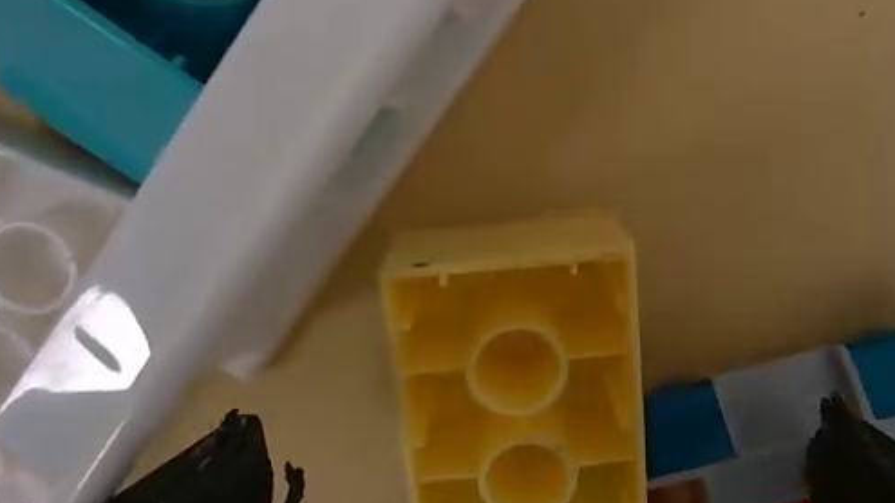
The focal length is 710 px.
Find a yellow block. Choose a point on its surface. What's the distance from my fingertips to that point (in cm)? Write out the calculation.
Where the fingertips would meet: pixel (530, 455), depth ≈ 9.5 cm
Yellow block: pixel (508, 317), depth ≈ 9.3 cm
Ahead = object depth - fingertip depth = 9.3 - 9.5 = -0.2 cm
Right of the fingertips ≈ -0.3 cm
Down from the fingertips ≈ -1.9 cm
Straight-line distance = √(ahead² + right² + down²) = √((-0.2)² + (-0.3)² + (-1.9)²) = 1.9 cm
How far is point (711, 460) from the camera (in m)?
0.103
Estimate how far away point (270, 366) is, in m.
0.116
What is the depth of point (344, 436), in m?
0.119
